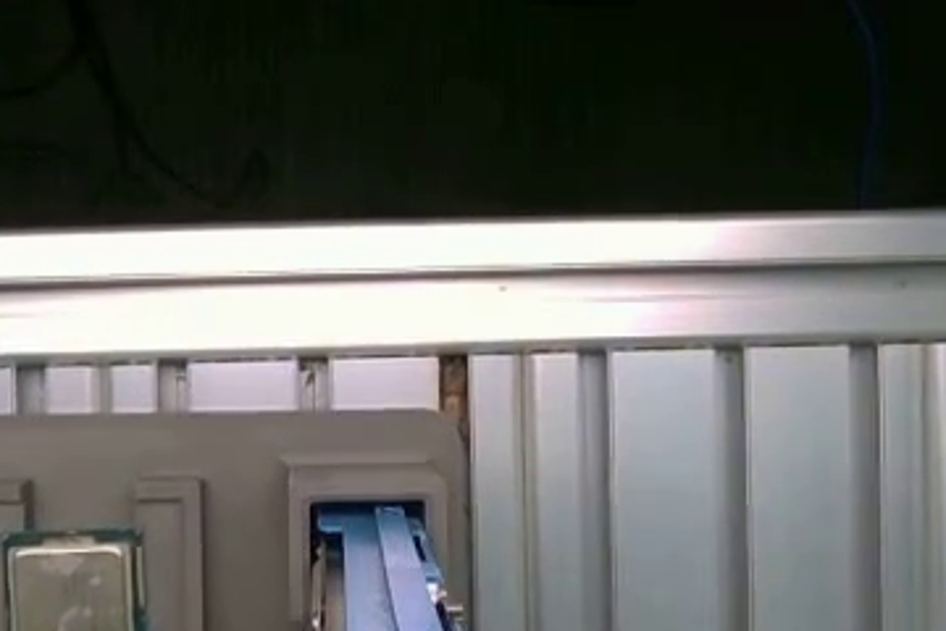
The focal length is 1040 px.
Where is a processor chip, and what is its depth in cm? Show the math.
Position in the image: (74, 600)
Endpoints: (6, 602), (143, 598)
Size in pixels = sqrt((143 - 6)^2 + (602 - 598)^2) = 137 px
True size: about 3.6 cm
Distance from the camera = focal length * true size / size in pixels = 1040 * 3.6 / 137 = 27.3 cm
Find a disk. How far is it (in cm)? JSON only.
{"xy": [377, 600], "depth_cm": 18.6}
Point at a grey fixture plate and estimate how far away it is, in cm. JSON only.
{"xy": [211, 471], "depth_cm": 28.8}
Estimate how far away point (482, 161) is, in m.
1.119
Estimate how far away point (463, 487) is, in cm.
30.1
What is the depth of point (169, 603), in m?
0.280
